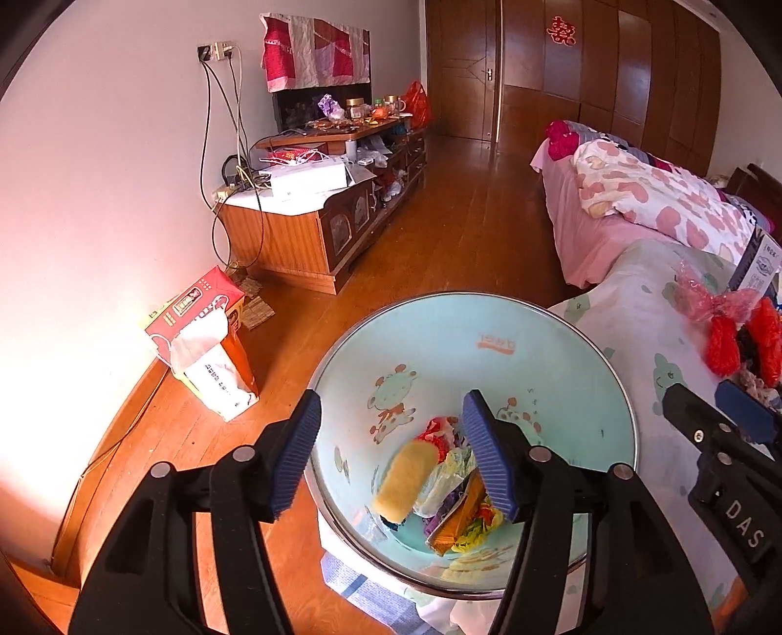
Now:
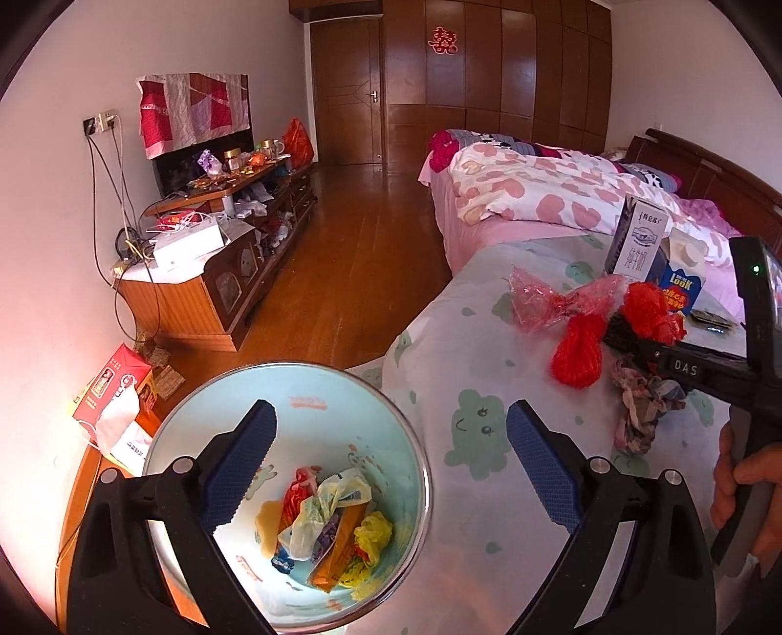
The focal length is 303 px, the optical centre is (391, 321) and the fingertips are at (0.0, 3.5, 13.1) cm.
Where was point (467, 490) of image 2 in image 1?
[669, 439]
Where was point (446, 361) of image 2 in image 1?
[639, 326]
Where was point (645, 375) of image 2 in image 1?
[759, 381]
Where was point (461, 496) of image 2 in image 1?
[664, 442]
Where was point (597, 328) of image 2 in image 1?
[733, 331]
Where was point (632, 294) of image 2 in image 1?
[762, 308]
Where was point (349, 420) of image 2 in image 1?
[532, 369]
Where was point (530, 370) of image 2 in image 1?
[692, 352]
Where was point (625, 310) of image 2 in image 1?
[752, 322]
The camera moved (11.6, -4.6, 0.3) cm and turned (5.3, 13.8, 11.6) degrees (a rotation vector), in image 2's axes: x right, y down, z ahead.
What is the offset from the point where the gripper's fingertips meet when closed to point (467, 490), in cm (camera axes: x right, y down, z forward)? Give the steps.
Match in image 1: (669, 439)
Lens distortion: too large to triangulate
Estimated depth: about 15.5 cm
Right of the camera: about 4.5 cm
Down from the camera: about 10.1 cm
From the fingertips = (right, down, depth) - fingertips = (4.5, 10.1, 15.5) - (0.0, 3.5, 13.1) = (4.5, 6.6, 2.4) cm
Between the fingers? no
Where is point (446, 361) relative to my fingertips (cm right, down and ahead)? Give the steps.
Match in image 1: (639, 326)
Lens distortion: too large to triangulate
Estimated depth: about 23.7 cm
Right of the camera = (x - centre x) * depth / focal length = (446 - 391) * 23.7 / 303 = 4.3 cm
Down from the camera = (y - centre y) * depth / focal length = (361 - 321) * 23.7 / 303 = 3.1 cm
From the fingertips = (right, down, depth) - fingertips = (4.3, 3.1, 23.7) - (0.0, 3.5, 13.1) = (4.3, -0.4, 10.6) cm
Between the fingers? no
